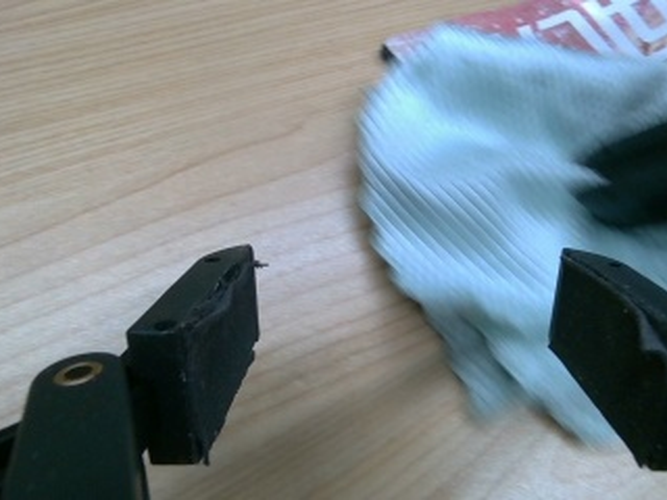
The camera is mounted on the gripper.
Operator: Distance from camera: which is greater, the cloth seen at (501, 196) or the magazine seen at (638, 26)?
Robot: The magazine
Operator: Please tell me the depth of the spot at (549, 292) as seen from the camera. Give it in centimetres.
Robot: Approx. 11.5 centimetres
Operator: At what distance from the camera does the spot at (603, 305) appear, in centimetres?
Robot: Approx. 7.5 centimetres
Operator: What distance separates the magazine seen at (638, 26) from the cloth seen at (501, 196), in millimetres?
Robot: Approx. 142 millimetres
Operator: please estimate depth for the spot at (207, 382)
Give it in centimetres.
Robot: Approx. 7.1 centimetres
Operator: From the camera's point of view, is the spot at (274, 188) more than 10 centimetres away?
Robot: Yes
